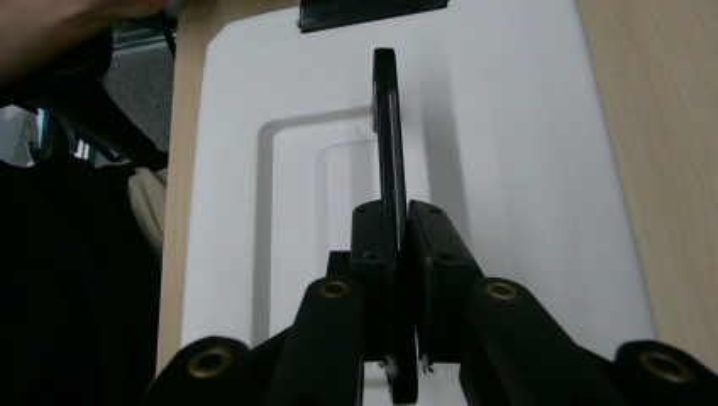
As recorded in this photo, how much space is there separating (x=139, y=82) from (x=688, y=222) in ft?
4.664

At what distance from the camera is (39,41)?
0.355 metres

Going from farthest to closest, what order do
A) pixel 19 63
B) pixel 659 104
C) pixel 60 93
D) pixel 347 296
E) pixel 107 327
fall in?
pixel 60 93 > pixel 19 63 > pixel 107 327 > pixel 659 104 > pixel 347 296

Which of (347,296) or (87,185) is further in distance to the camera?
(87,185)

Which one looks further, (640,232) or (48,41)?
(48,41)

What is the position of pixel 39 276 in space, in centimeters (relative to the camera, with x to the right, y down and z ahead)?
(-29.3, 6.7, 33.6)

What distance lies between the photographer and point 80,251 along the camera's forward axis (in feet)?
1.130

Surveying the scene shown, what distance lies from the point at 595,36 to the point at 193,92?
0.359 meters

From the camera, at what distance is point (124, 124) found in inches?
21.26

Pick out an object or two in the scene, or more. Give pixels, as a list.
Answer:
- lid [524,170]

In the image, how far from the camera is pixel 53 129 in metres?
1.188

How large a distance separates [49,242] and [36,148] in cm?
115.7

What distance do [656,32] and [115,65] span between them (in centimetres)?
147.8

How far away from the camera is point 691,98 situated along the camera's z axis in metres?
0.266

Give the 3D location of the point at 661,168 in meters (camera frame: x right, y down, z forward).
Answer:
(0.216, -0.025, 0.259)

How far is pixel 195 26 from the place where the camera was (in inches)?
14.94

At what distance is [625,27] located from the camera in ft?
0.942

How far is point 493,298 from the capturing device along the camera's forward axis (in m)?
0.066
